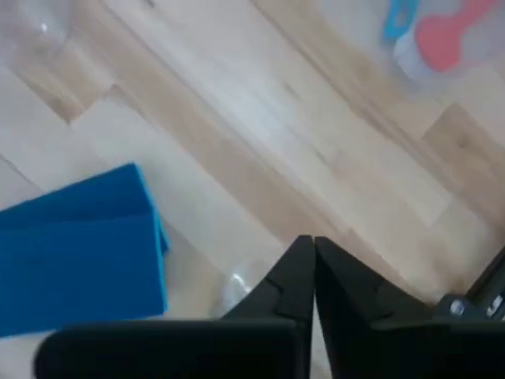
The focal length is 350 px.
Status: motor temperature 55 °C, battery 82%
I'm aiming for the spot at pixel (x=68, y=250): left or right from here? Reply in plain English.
Left for the spot at pixel (x=68, y=250).
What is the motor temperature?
55 °C
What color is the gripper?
Black
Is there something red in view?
Yes, at the top right
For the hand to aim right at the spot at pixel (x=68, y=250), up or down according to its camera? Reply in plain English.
Down, in the image.
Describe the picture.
A black gripper is seen over a light wood-plank surface with a blue box-like object on the left, some clear plastic items, and red and blue items at the top right.
